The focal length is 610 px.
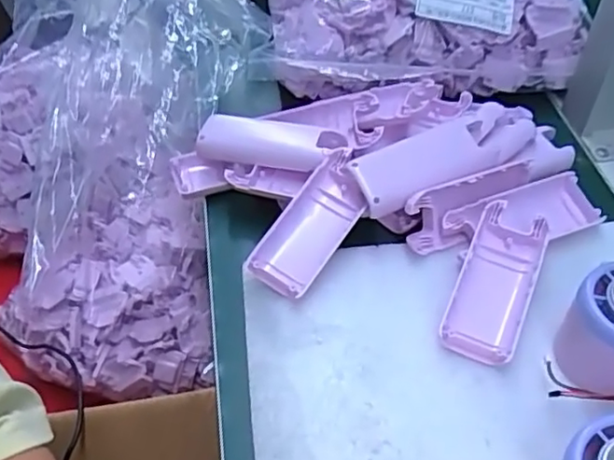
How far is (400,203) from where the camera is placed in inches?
15.45

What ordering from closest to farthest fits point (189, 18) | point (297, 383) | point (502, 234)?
point (297, 383) → point (502, 234) → point (189, 18)

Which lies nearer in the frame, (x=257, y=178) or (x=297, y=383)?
(x=297, y=383)

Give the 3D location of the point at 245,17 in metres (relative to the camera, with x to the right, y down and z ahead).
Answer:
(-0.051, -0.174, 0.523)

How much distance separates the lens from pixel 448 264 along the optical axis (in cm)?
39.7

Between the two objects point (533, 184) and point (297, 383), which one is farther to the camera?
point (533, 184)

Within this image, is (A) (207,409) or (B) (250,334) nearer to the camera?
(B) (250,334)

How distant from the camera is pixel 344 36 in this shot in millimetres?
478

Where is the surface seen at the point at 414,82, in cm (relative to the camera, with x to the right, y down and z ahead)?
(8.2, -11.0, 48.0)

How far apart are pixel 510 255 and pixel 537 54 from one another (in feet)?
0.666

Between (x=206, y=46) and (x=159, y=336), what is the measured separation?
25.0 cm

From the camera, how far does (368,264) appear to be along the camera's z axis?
1.341 ft

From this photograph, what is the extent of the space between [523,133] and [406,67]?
0.343 feet

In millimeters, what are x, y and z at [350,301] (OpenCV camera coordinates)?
(27, 46, 385)

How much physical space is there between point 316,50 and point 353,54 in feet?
0.099

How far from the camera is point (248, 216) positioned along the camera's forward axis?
0.440 meters

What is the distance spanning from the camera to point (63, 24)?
67.6 centimetres

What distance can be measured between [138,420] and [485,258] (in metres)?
0.275

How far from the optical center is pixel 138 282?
20.09 inches

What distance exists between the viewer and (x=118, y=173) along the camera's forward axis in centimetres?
61.3

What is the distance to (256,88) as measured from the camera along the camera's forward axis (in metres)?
0.524

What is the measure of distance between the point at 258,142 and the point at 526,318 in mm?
222

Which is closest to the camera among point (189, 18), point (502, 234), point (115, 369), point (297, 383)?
point (297, 383)
